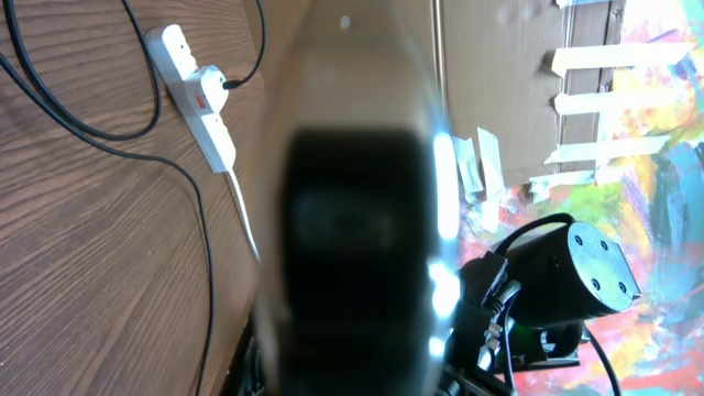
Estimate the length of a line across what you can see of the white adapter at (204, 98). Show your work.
True span: about 19.5 cm
Opposite edges: (166, 28), (235, 153)
Apparent span = sqrt((235 - 166)^2 + (153 - 28)^2) = 143 px
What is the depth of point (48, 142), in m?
0.272
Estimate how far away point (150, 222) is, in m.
0.378
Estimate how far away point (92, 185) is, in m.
0.308
